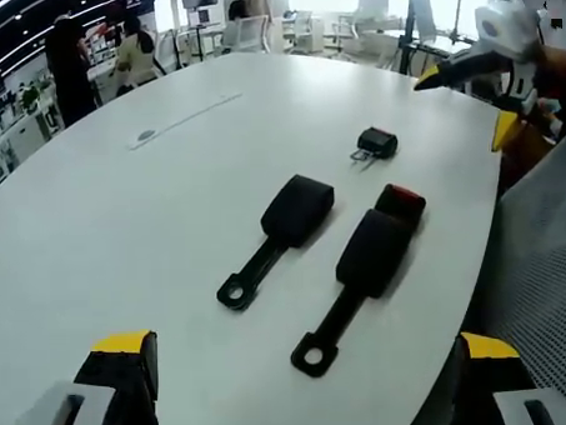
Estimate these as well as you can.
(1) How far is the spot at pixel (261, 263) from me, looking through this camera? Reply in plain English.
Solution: I'd estimate 235 millimetres.
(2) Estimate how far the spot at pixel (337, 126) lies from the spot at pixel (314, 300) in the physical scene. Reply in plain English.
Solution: Roughly 298 millimetres.
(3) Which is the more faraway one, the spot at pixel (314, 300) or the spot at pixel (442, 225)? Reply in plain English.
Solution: I'd go with the spot at pixel (442, 225).
